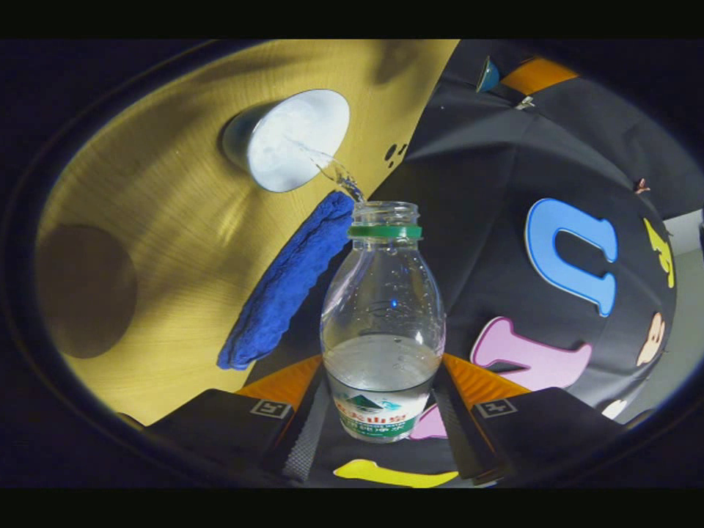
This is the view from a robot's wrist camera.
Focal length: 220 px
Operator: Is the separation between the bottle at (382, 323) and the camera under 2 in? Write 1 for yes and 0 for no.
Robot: 0
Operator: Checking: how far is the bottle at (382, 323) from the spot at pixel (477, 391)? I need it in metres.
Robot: Somewhere around 0.063 m.
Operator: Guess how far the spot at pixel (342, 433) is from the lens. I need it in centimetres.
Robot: About 33.0 cm.
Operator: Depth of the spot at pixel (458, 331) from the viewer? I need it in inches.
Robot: The spot at pixel (458, 331) sits about 15.4 in away.
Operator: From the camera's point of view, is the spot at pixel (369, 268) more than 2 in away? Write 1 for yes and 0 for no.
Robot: 1
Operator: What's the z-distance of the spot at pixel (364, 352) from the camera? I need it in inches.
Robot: Somewhere near 3.7 in.
